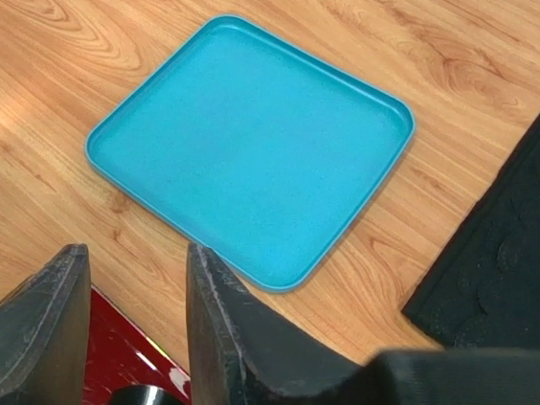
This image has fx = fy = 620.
### Please compare the spot at pixel (325, 41) and the spot at pixel (69, 277) and say which is nearer to the camera.
the spot at pixel (69, 277)

### Estimate the extra distance from the camera to the spot at pixel (295, 259) compared with the spot at pixel (232, 291). Use cm.
31.3 cm

### what is distance of the spot at pixel (441, 26) to the camera
Use cm.
55.2 cm

### Which object lies further away from the lens, the spot at pixel (320, 209) or the spot at pixel (374, 26)?
the spot at pixel (374, 26)

### Calculate the distance from the spot at pixel (232, 291) to the spot at pixel (69, 277). Use cm.
3.1 cm

